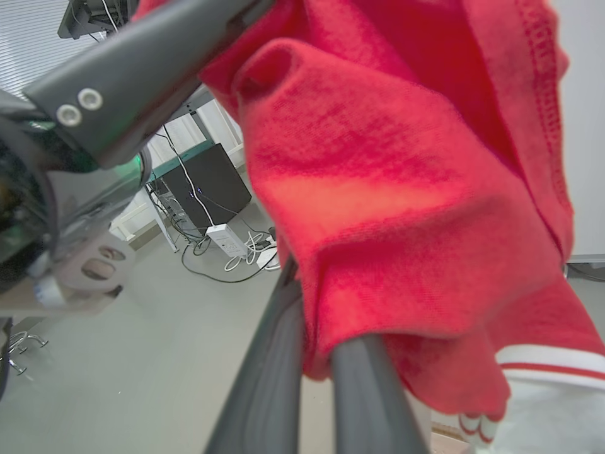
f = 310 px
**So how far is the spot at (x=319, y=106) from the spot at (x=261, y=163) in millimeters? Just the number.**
21

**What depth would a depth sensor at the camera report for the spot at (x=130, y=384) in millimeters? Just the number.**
1069

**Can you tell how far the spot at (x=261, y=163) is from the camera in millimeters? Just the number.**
81

